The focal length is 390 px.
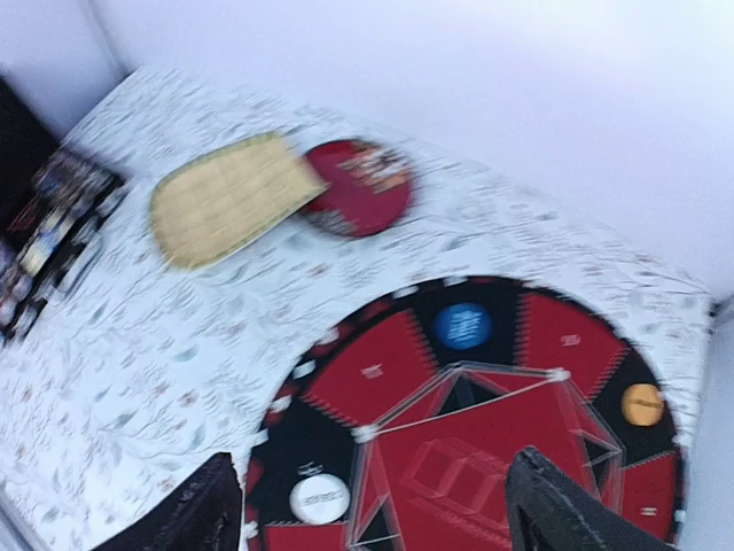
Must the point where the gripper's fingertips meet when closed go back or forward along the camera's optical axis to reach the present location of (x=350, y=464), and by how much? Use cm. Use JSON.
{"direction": "forward", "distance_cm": 24.4}

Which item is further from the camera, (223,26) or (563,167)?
(223,26)

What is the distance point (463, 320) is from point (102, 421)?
41.9 centimetres

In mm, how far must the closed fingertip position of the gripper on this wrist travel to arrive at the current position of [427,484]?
280

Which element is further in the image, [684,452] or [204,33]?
[204,33]

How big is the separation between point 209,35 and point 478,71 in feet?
1.398

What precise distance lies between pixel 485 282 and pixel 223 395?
1.001 ft

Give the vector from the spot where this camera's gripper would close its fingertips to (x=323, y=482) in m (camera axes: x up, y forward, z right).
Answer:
(-0.143, 0.236, -0.043)

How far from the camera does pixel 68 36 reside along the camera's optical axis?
50.7 cm

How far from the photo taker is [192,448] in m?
0.341

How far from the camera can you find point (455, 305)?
409 millimetres

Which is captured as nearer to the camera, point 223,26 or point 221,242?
point 221,242

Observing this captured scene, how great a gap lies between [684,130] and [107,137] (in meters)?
0.829

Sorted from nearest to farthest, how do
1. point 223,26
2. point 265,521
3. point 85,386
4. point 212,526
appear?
point 212,526
point 265,521
point 85,386
point 223,26

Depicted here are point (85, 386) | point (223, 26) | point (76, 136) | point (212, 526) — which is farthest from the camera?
point (76, 136)

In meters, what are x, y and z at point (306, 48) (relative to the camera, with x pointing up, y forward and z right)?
(0.302, 0.463, -0.083)

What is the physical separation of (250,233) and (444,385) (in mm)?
261

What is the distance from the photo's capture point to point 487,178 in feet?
1.603

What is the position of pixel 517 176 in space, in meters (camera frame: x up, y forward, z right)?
(0.127, 0.477, 0.196)

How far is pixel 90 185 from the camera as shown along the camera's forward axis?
44.8 cm

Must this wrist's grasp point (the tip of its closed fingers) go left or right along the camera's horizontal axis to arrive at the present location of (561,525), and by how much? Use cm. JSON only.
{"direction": "right", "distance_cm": 3.9}

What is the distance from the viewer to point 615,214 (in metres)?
0.432

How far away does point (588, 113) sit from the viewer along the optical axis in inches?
13.70

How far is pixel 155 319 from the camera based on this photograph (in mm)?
405

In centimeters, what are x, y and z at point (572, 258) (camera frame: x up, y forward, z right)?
(1.8, 43.5, 25.0)

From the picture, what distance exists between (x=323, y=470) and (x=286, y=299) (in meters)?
0.183

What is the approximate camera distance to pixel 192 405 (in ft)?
1.187
